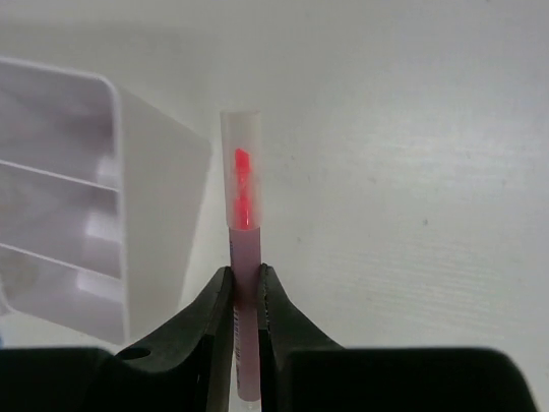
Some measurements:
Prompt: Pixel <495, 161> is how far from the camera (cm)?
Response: 27.0 centimetres

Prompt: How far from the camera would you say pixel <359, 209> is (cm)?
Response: 28.6 centimetres

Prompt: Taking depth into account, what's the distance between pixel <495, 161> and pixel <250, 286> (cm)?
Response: 22.2 centimetres

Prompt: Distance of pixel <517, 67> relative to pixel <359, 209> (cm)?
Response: 13.7 centimetres

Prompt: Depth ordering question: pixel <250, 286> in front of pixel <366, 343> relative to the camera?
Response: Yes

